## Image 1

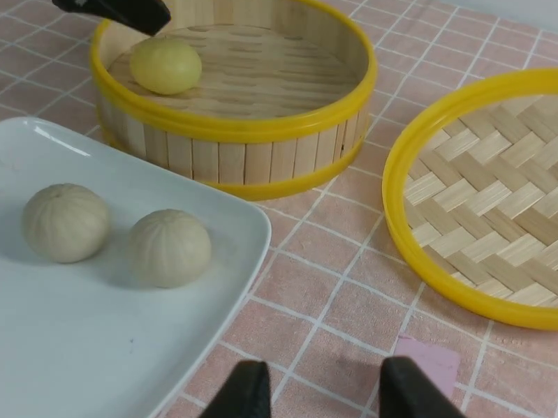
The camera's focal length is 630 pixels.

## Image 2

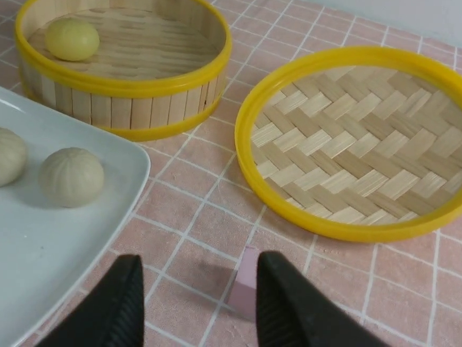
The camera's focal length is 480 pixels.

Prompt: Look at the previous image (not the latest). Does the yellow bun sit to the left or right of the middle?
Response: left

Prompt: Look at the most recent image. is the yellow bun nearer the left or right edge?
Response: left

